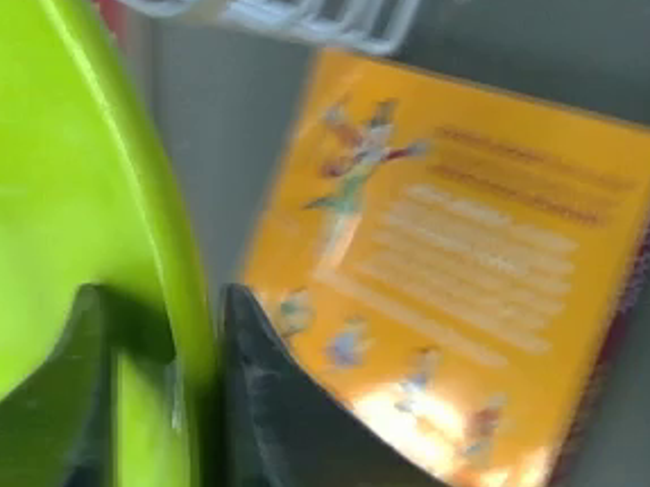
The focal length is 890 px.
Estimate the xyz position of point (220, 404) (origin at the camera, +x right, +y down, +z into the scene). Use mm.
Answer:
(-13, 20, 114)

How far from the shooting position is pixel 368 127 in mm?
317

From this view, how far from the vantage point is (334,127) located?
12.75 inches

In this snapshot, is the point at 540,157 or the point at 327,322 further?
the point at 327,322

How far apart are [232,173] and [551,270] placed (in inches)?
6.25

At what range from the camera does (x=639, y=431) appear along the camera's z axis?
262mm

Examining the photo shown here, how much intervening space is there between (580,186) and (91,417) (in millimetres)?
207

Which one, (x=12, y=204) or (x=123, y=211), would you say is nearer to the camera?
(x=123, y=211)

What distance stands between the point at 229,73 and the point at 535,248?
0.577 ft

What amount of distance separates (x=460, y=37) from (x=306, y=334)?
118mm

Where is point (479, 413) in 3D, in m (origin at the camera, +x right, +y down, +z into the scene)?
(0.045, 0.051, 0.279)

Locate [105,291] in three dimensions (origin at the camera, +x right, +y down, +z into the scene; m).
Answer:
(-0.036, 0.008, 0.142)

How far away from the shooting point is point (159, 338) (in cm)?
12.7

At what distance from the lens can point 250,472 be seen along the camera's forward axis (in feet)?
0.256

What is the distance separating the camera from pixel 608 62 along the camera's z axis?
0.281 metres

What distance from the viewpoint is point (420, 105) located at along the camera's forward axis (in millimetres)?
306

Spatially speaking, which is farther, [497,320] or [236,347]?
[497,320]

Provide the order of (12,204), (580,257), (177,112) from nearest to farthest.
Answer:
1. (12,204)
2. (580,257)
3. (177,112)

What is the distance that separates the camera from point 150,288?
130 millimetres

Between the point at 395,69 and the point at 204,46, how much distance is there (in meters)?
0.127

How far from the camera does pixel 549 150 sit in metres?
0.276

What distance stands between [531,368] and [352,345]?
0.064 meters

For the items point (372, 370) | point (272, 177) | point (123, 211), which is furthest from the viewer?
point (272, 177)
